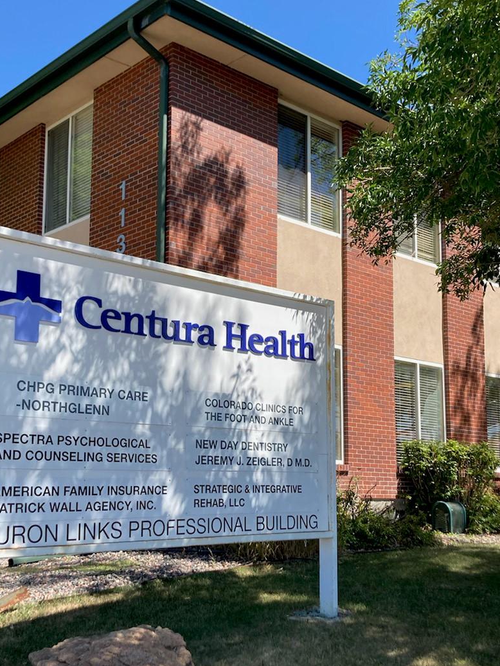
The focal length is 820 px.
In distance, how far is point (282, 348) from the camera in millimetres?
7278

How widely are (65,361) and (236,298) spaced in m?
1.92

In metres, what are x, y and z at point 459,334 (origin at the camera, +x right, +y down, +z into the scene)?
(4.05, 0.04, 15.89)

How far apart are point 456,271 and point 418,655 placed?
21.3 ft

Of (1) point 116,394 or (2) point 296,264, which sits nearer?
(1) point 116,394

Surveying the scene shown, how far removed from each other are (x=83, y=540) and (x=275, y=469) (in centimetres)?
205

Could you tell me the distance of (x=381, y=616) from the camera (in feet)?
23.3

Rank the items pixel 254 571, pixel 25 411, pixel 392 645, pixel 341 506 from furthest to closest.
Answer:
pixel 341 506
pixel 254 571
pixel 392 645
pixel 25 411

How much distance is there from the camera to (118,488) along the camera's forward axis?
5.68m

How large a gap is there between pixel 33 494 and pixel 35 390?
0.67m

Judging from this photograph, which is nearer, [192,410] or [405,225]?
[192,410]

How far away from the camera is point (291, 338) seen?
738cm

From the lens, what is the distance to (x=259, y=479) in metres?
6.77

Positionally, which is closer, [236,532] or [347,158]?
[236,532]

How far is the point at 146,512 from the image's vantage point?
582 cm

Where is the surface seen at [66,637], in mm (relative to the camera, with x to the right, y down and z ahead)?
(-1469, 2436, 6425)

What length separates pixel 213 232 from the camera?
1183 cm

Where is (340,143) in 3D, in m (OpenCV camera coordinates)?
(1.54, -3.22, 14.17)

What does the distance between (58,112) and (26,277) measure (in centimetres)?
934

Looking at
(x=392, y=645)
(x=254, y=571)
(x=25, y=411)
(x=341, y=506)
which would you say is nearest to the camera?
(x=25, y=411)

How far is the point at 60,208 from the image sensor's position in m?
13.9

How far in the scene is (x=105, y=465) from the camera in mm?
5638

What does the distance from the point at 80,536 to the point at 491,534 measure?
10.3 metres
